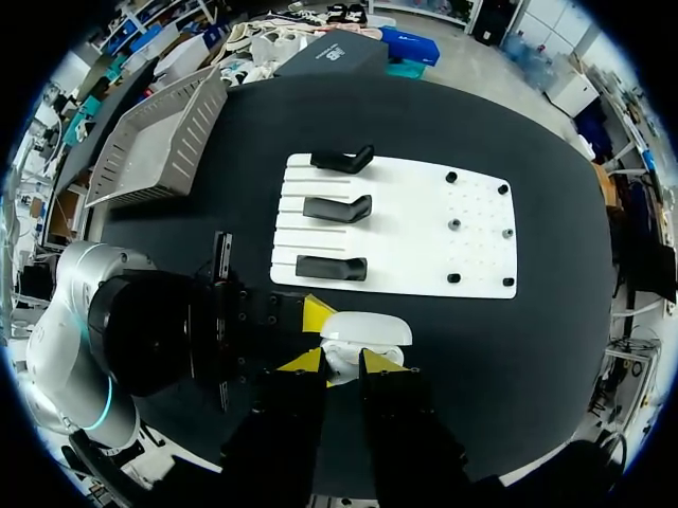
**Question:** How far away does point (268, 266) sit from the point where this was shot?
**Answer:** 0.25 m

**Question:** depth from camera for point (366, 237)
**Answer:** 0.24 m

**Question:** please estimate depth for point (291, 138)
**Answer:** 0.26 m

